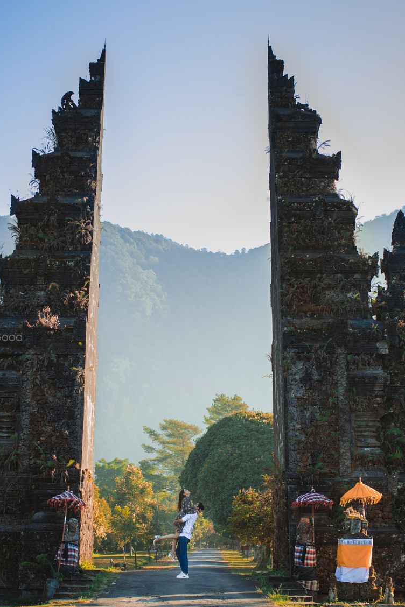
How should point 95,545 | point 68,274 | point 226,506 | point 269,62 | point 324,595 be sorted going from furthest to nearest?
1. point 95,545
2. point 226,506
3. point 269,62
4. point 68,274
5. point 324,595

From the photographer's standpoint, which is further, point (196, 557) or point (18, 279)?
point (196, 557)

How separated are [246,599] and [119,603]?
8.76 feet

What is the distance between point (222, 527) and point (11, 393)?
97.6 ft

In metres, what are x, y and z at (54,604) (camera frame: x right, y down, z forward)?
(-2.96, 6.03, 13.65)

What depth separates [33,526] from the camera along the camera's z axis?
16.4 m

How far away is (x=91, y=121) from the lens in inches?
883

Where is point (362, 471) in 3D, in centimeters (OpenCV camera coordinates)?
(407, 428, 1773)

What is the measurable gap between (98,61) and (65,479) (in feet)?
46.5

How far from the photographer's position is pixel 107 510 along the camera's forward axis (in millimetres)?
49281

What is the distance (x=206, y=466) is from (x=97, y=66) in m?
28.2

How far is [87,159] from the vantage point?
21763 mm

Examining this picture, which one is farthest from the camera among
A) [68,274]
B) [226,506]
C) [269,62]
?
[226,506]

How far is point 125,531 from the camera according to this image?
45880 millimetres

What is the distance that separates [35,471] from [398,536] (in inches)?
364

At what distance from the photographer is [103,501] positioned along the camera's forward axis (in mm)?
46347

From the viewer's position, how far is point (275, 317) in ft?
66.3

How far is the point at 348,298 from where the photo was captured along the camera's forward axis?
64.0 feet

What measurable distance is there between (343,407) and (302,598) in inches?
204

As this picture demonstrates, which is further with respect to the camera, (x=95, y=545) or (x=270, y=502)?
(x=95, y=545)

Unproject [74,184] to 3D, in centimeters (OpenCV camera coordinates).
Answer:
(-395, -366, 2164)

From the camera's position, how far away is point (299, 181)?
2139 cm
